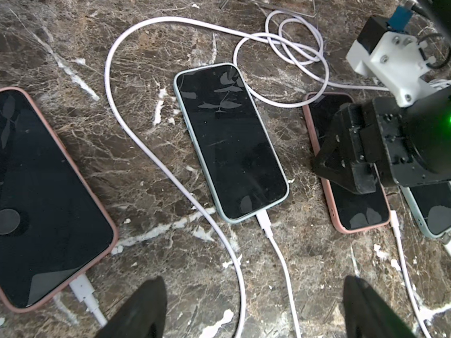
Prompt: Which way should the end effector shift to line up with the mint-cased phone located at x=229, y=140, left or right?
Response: left

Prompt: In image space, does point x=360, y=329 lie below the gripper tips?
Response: yes

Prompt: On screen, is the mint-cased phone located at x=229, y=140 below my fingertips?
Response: no

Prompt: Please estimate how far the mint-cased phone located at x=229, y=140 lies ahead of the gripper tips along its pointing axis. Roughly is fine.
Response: 0.17 m

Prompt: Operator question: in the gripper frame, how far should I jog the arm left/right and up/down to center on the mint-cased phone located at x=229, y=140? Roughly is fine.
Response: 0.02 m to the left; 0.04 m down

